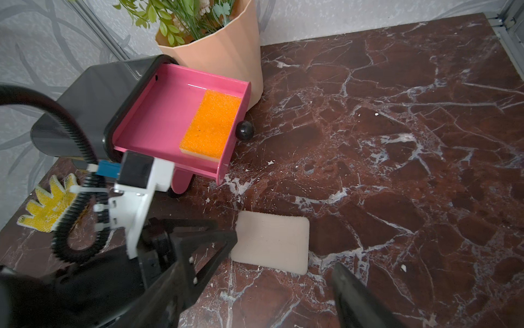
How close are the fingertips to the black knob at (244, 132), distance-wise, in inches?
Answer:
About 8.2 in
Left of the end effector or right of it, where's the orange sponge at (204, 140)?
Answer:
Left
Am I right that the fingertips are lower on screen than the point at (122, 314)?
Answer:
No
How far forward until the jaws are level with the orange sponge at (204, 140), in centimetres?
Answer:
About 20.0 cm
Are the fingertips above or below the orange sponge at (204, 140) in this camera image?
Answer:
Below
